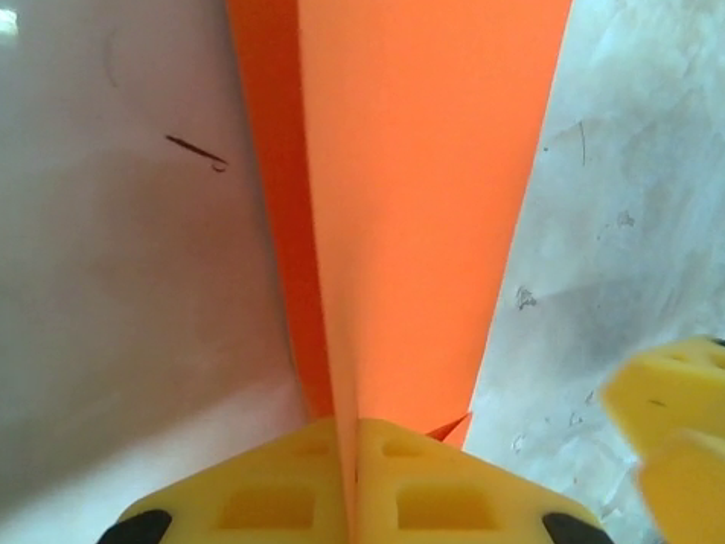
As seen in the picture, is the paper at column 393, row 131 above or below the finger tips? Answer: above
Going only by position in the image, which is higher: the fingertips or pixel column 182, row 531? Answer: the fingertips
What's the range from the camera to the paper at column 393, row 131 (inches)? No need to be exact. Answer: approx. 4 in
